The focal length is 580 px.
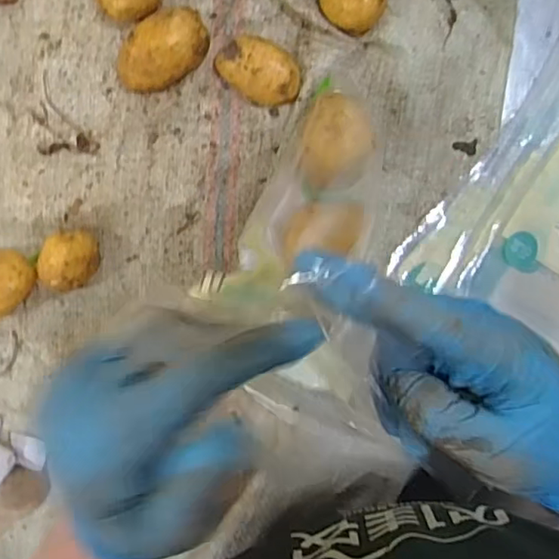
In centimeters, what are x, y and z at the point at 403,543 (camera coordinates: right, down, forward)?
(7.6, 16.4, 37.1)

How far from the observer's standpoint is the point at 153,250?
496 mm

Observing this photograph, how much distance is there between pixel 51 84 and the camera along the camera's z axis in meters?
0.46

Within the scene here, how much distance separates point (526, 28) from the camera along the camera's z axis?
48.2 centimetres

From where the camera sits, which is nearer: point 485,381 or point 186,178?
point 485,381

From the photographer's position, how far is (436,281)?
20.08 inches

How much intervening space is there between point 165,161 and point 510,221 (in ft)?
0.98

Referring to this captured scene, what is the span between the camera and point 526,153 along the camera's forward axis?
1.623 ft

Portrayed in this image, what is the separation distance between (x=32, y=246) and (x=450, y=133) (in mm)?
367

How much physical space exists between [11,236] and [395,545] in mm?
375

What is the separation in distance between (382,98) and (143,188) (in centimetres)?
21.1

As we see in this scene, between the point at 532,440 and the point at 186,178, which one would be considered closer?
the point at 532,440

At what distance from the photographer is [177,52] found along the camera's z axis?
0.43 metres

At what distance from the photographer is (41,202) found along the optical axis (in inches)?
18.59

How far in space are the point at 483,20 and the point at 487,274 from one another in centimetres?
21.1

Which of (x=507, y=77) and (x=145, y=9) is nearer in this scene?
(x=145, y=9)

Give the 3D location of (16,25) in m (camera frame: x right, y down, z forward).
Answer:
(-0.214, -0.207, 0.452)

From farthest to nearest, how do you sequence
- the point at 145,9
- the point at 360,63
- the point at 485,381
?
the point at 360,63, the point at 145,9, the point at 485,381

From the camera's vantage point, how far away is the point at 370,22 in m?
0.45

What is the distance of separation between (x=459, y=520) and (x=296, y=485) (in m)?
0.13

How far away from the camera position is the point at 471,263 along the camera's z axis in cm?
51.0

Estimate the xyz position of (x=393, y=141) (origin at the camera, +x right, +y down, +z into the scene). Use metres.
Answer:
(0.095, -0.116, 0.486)

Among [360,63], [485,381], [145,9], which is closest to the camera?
[485,381]
